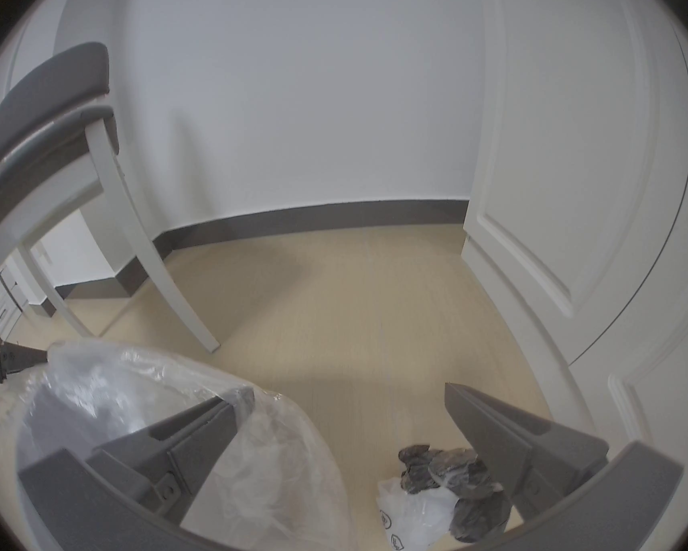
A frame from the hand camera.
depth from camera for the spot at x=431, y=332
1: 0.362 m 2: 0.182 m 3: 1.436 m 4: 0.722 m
1
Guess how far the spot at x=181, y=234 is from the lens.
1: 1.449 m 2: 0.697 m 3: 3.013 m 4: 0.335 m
2
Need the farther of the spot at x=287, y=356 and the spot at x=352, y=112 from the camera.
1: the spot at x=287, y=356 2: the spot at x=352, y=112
2
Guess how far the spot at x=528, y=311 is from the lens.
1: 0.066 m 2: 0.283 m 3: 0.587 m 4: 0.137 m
2
